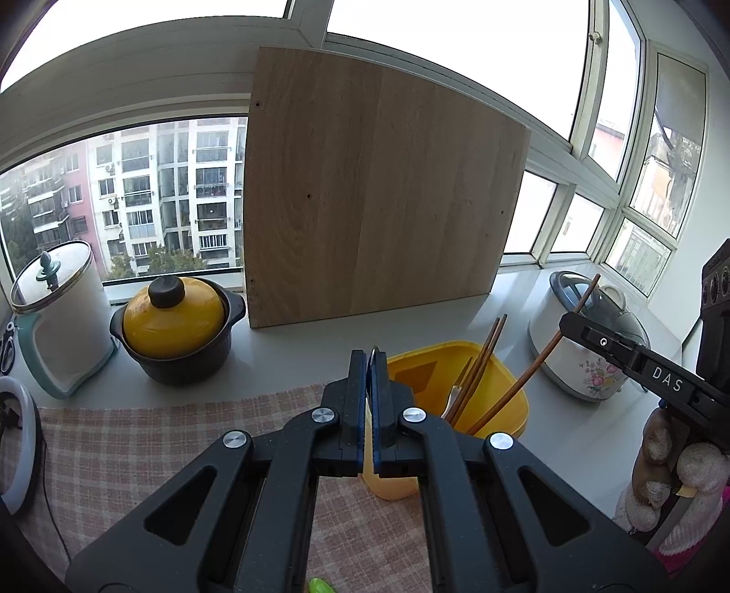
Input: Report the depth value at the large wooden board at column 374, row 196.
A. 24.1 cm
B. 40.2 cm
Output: B
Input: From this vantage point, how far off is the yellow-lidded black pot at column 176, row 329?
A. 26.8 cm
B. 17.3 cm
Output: A
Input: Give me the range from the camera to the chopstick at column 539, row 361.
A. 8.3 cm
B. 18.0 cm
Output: B
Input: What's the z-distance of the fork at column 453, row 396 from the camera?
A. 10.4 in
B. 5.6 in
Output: A
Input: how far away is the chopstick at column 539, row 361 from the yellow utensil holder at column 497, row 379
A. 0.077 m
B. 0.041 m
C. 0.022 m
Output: A
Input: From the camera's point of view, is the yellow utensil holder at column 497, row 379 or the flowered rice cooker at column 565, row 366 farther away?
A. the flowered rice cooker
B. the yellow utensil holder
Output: A
